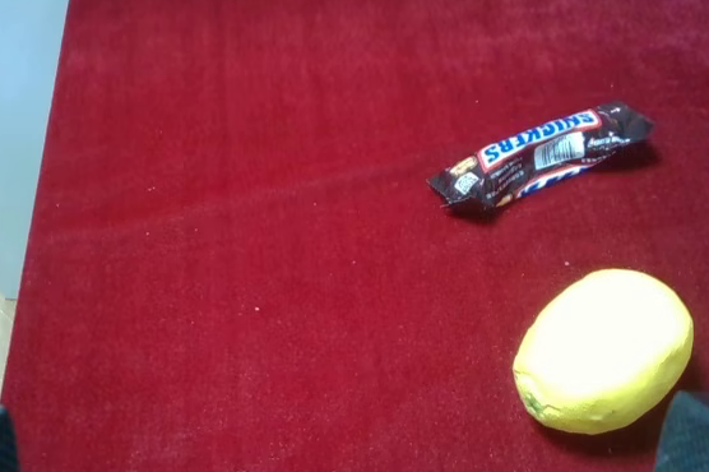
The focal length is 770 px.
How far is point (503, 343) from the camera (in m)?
0.377
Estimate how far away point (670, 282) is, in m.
0.385
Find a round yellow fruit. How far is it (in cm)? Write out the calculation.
Location: (602, 351)
Endpoints: (536, 420), (669, 287)
Size in pixels = √((669 − 536)² + (420 − 287)²) = 188 px
True size ≈ 8.0 cm
Distance = focal length × true size / size in pixels = 770 × 8.0 / 188 = 32.8 cm
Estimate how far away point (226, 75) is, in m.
0.489
